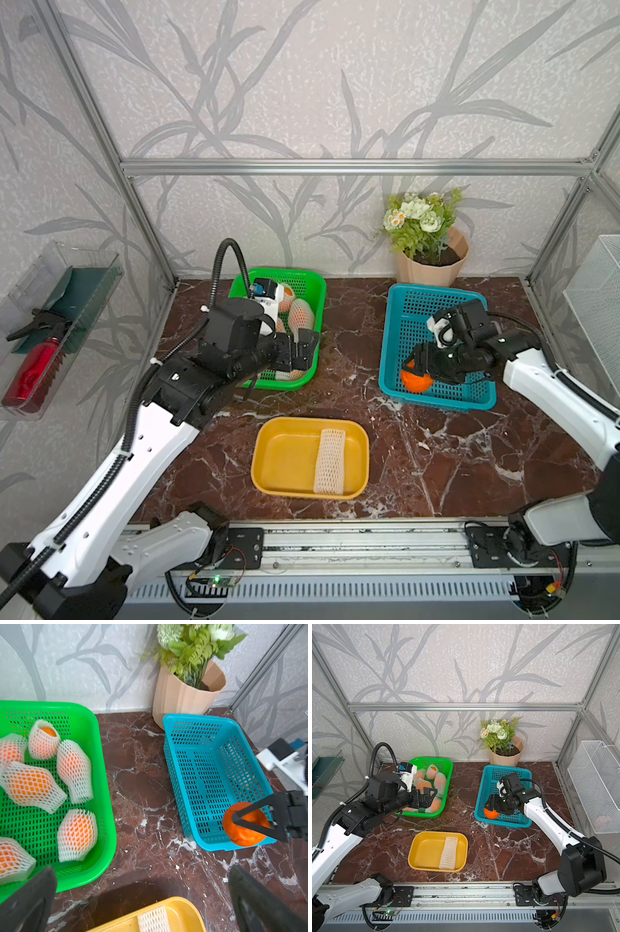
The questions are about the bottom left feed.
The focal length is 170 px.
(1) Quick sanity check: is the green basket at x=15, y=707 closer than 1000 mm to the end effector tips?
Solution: Yes.
